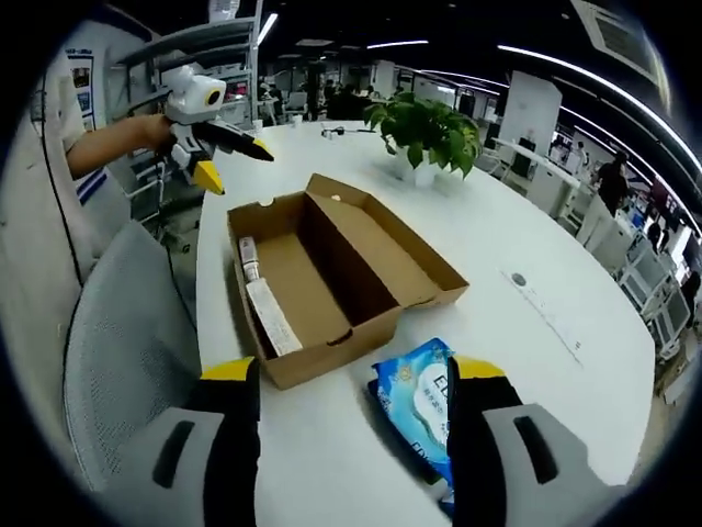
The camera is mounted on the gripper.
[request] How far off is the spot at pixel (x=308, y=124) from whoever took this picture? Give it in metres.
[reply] roughly 1.421 metres
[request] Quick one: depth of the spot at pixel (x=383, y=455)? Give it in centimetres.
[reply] roughly 18.7 centimetres
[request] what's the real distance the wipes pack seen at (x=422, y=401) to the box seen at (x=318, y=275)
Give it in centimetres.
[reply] roughly 25.3 centimetres
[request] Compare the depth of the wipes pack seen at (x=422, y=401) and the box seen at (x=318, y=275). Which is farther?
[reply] the box
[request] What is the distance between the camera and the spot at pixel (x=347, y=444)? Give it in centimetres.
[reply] roughly 19.7 centimetres
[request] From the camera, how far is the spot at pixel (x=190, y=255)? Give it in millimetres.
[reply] roughly 1433 millimetres
